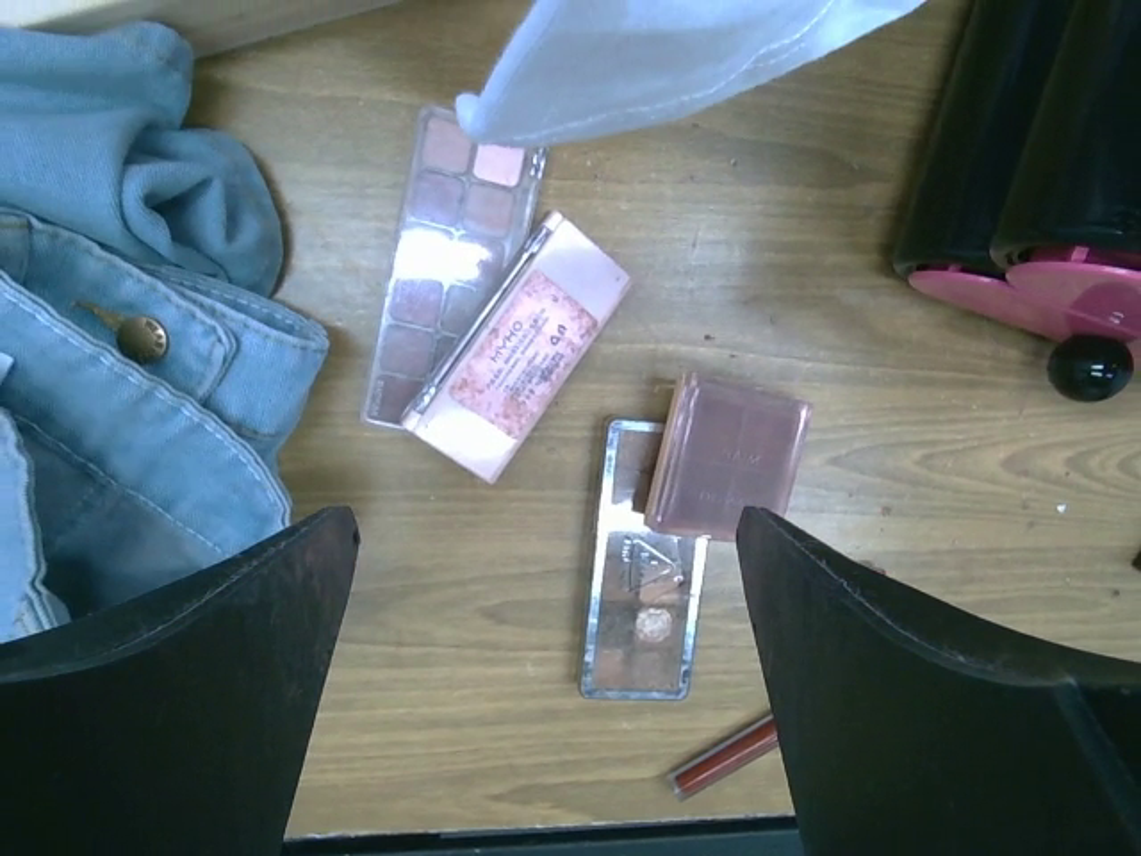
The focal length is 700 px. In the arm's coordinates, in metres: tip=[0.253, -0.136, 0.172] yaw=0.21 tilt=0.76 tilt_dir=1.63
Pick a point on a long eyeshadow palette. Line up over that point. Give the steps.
Long eyeshadow palette: at (473, 195)
Spot straight below the gripper: (511, 442)
Error right in the picture: about -0.014 m
Error up in the picture: about 0.099 m
Picture right, in the arm's axes = (cos(yaw), sin(yaw)) = (cos(0.21), sin(0.21)) = (0.978, 0.208)
Picture up, in the arm's axes = (-sin(yaw), cos(yaw)) = (-0.208, 0.978)
Move = error right * picture right + error up * picture up = -0.014 * (0.978, 0.208) + 0.099 * (-0.208, 0.978) = (-0.034, 0.094) m
Target = tip + move = (0.253, -0.136) + (-0.034, 0.094) = (0.219, -0.042) m
Length of the move = sqrt((-0.034)^2 + 0.094^2) = 0.100 m
Already lined up (within 0.02 m)? 0.100 >= 0.02, so no
